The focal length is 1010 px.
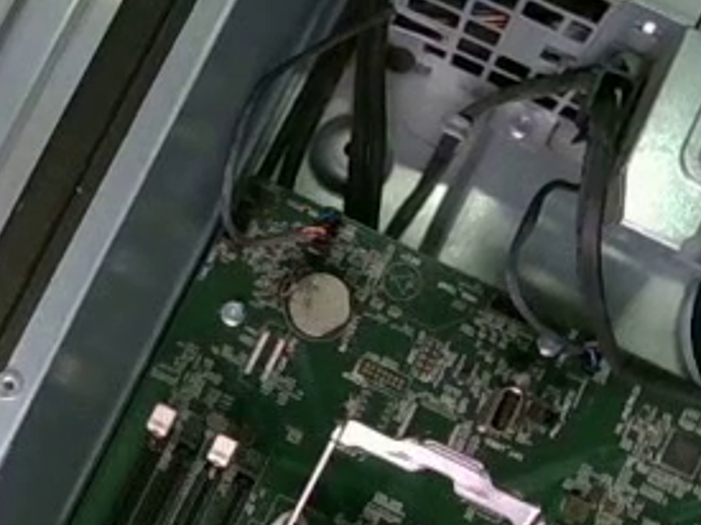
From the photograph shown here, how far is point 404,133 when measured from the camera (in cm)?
35.5

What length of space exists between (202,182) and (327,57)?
0.293ft

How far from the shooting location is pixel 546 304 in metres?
0.338

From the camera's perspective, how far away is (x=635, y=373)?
1.032ft

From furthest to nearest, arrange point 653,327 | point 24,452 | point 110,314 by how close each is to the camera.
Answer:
point 653,327 → point 110,314 → point 24,452

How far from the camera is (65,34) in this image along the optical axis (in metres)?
0.363

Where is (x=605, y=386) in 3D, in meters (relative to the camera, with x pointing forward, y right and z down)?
(0.326, 0.080, 0.039)

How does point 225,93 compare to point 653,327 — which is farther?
point 653,327

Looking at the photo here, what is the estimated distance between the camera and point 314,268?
0.326 meters

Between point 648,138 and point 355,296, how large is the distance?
4.29 inches

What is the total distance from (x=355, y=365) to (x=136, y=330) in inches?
2.87

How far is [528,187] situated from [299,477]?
12.5 centimetres

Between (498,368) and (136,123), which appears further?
(498,368)

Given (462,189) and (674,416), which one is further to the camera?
(462,189)

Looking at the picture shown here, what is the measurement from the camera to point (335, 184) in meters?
0.349

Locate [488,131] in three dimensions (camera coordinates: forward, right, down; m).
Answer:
(0.353, 0.046, -0.044)

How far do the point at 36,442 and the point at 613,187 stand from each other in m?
0.153

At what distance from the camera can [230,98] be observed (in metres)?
0.273

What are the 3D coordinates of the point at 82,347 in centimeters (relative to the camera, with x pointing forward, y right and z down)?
(23.8, -6.4, 2.1)

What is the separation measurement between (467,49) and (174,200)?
118 mm

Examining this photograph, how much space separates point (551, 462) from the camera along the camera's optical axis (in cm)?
32.1

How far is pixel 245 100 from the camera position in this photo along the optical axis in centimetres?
29.1

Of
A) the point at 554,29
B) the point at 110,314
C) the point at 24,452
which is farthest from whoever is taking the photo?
the point at 554,29
